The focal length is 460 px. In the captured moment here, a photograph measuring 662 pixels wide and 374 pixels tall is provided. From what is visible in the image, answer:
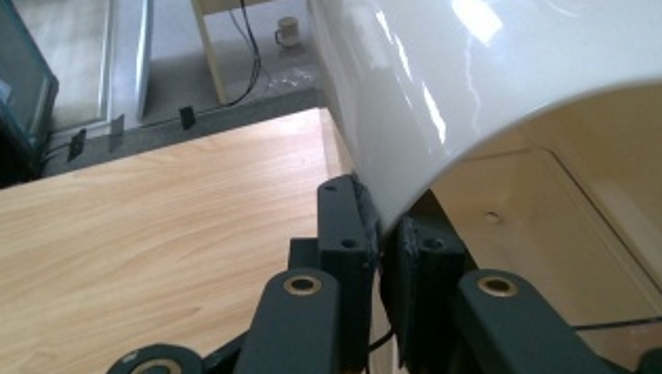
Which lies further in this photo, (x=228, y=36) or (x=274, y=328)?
(x=228, y=36)

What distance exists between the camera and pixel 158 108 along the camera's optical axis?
1701 mm

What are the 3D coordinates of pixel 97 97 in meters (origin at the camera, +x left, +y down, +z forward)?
(0.921, -0.351, 1.800)

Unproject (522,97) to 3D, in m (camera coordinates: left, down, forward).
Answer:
(-0.032, -0.015, 0.078)

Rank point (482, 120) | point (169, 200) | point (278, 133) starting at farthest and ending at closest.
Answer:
1. point (278, 133)
2. point (169, 200)
3. point (482, 120)

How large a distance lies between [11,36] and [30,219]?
1.532 metres

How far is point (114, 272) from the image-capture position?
12.70 inches

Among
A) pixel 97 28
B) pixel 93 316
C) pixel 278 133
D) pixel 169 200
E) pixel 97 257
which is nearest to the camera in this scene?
pixel 93 316

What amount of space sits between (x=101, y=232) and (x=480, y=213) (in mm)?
286

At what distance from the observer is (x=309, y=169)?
0.385 m

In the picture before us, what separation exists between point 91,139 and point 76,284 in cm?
146.3

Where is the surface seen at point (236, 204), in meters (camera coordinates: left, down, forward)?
(0.075, 0.015, 0.362)

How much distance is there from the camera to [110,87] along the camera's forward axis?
6.088 feet

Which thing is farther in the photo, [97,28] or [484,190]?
[97,28]

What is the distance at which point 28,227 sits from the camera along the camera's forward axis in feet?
1.190

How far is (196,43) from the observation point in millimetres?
2047

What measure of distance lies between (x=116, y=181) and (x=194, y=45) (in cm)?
180.4

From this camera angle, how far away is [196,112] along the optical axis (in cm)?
165.9

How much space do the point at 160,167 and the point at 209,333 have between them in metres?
0.182

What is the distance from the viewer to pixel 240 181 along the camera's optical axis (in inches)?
15.00

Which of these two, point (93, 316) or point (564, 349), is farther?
point (93, 316)

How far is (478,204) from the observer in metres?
0.318

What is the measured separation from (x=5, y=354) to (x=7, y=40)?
160.1cm
